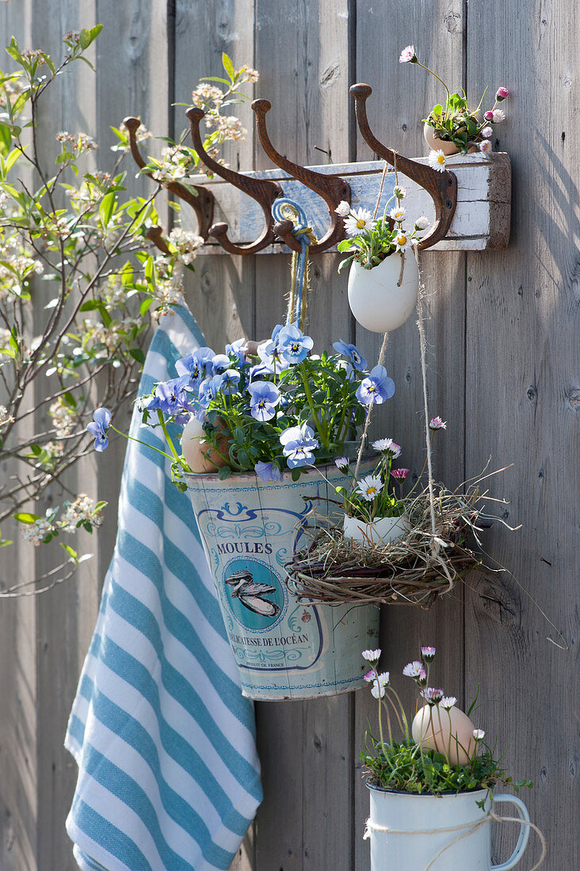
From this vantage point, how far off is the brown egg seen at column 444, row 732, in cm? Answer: 86.4 cm
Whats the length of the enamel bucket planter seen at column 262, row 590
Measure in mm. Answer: 172 mm
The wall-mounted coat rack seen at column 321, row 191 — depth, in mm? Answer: 1032 mm
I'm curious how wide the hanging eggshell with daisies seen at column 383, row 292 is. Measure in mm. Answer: 51 mm
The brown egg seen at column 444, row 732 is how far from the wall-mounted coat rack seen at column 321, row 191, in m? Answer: 0.417 m
